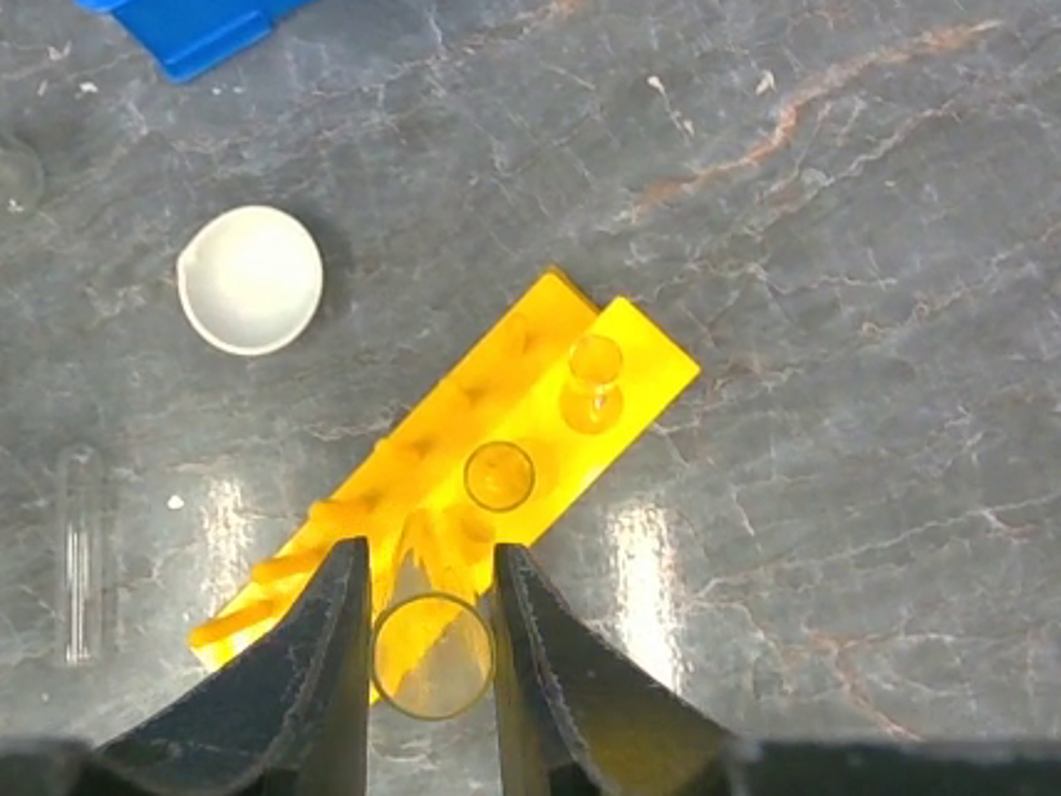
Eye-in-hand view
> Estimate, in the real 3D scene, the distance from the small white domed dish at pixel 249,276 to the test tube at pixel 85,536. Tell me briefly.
I'd say 0.144 m.
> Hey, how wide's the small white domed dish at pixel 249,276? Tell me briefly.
I'd put it at 0.064 m.
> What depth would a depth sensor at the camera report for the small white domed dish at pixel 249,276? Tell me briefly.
It's about 0.433 m away.
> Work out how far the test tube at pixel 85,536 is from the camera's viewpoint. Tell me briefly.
Maybe 0.450 m.
